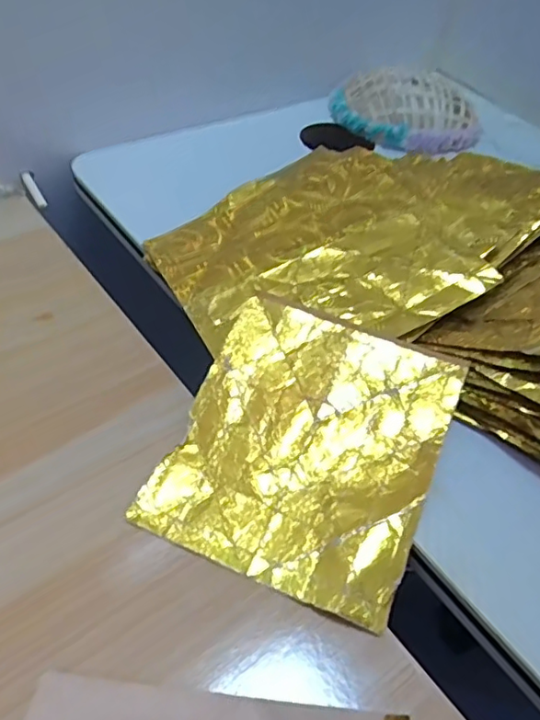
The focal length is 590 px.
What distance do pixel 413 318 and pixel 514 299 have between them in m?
0.058

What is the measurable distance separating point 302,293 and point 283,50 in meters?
0.592

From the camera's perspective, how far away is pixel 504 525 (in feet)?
0.863

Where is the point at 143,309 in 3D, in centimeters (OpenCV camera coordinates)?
(-7.0, -2.8, 32.4)

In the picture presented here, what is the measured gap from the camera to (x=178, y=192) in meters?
0.494

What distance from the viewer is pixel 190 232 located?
352 mm

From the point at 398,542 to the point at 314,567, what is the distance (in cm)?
3.5

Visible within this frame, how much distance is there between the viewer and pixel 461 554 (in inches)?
10.42

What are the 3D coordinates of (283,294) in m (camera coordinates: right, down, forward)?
(0.007, -0.034, 0.305)

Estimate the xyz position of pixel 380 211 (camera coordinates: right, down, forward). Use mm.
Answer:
(64, -86, 341)

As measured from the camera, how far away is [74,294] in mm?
333

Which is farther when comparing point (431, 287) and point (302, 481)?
point (431, 287)

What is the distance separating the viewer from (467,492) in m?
0.272

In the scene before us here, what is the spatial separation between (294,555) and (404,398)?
0.090 meters

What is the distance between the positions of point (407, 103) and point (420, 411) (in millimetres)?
298

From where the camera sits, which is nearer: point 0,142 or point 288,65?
point 288,65

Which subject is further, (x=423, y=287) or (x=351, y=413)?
(x=423, y=287)

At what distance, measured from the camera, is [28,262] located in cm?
35.3

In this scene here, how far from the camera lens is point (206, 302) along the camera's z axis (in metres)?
0.306

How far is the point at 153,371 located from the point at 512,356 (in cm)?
17.6

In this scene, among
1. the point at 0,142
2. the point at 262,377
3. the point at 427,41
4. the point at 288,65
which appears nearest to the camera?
the point at 262,377

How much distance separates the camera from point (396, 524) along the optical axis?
0.238 m

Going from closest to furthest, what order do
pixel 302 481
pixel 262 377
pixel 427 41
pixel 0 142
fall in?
pixel 302 481, pixel 262 377, pixel 427 41, pixel 0 142
